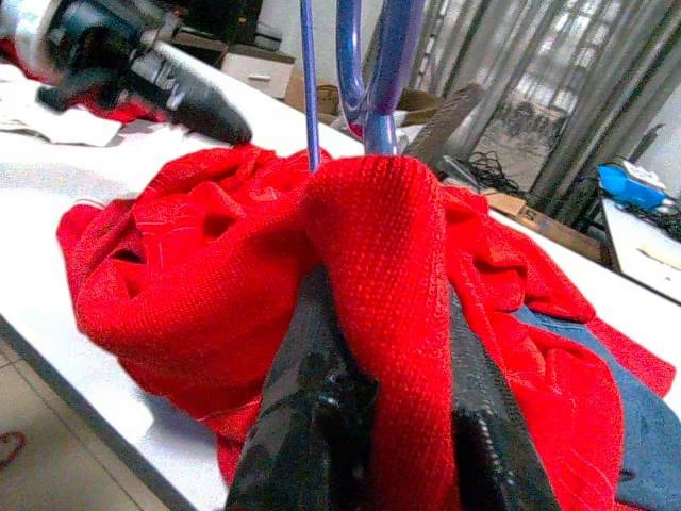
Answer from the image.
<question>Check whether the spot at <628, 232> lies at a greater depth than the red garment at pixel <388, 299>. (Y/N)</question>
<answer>Y</answer>
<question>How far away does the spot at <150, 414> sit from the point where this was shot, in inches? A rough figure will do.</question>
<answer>approx. 9 in</answer>
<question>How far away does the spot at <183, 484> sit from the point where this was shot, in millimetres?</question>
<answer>approx. 198 mm</answer>
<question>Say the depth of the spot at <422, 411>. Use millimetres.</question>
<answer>approx. 54 mm</answer>
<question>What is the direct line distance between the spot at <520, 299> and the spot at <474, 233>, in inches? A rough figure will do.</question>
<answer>approx. 2 in</answer>
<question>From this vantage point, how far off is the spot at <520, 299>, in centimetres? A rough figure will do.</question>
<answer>approx. 29 cm</answer>
